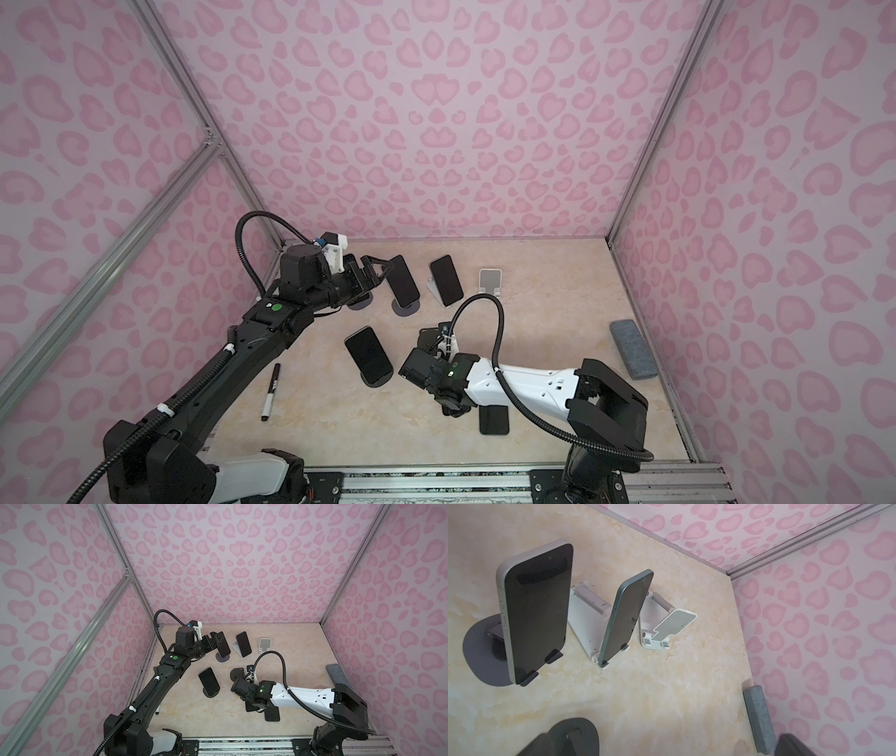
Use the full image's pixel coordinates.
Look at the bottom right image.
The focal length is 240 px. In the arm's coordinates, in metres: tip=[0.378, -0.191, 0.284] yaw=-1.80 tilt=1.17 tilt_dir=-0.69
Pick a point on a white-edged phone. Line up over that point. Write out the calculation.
White-edged phone: pixel (535, 613)
Where the gripper would land: (480, 750)
Gap right in the image: about -0.017 m (measured in the arm's xy plane; from this camera angle, the point appears right of the landing spot)
Gap up in the image: about 0.102 m
Image right, in the arm's axes = (cos(yaw), sin(yaw)) = (cos(-1.80), sin(-1.80)) = (-0.227, -0.974)
Image up, in the arm's axes = (-sin(yaw), cos(yaw)) = (0.974, -0.227)
Move = gap right * image right + gap up * image up = -0.017 * (-0.227, -0.974) + 0.102 * (0.974, -0.227) = (0.103, -0.007) m
Target = tip + move = (0.378, -0.191) + (0.103, -0.007) = (0.481, -0.198) m
Length of the move = sqrt(0.103^2 + (-0.007)^2) = 0.103 m
Already lined up (within 0.02 m)? 0.103 >= 0.02, so no
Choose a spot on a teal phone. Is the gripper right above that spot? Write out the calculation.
Teal phone: pixel (626, 617)
Where the gripper would land: (480, 750)
Gap right in the image: about 0.108 m
Gap up in the image: about 0.154 m
Image right, in the arm's axes = (cos(yaw), sin(yaw)) = (cos(-1.80), sin(-1.80)) = (-0.227, -0.974)
Image up, in the arm's axes = (-sin(yaw), cos(yaw)) = (0.974, -0.227)
Move = gap right * image right + gap up * image up = 0.108 * (-0.227, -0.974) + 0.154 * (0.974, -0.227) = (0.125, -0.140) m
Target = tip + move = (0.378, -0.191) + (0.125, -0.140) = (0.503, -0.331) m
Length of the move = sqrt(0.125^2 + (-0.140)^2) = 0.188 m
Lined up (within 0.02 m)? 0.188 >= 0.02, so no
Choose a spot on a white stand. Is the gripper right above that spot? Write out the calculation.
White stand: pixel (584, 613)
Where the gripper would land: (480, 750)
Gap right in the image: about 0.087 m
Gap up in the image: about 0.183 m
Image right, in the arm's axes = (cos(yaw), sin(yaw)) = (cos(-1.80), sin(-1.80)) = (-0.227, -0.974)
Image up, in the arm's axes = (-sin(yaw), cos(yaw)) = (0.974, -0.227)
Move = gap right * image right + gap up * image up = 0.087 * (-0.227, -0.974) + 0.183 * (0.974, -0.227) = (0.158, -0.126) m
Target = tip + move = (0.378, -0.191) + (0.158, -0.126) = (0.536, -0.317) m
Length of the move = sqrt(0.158^2 + (-0.126)^2) = 0.202 m
Lined up (within 0.02 m)? 0.202 >= 0.02, so no
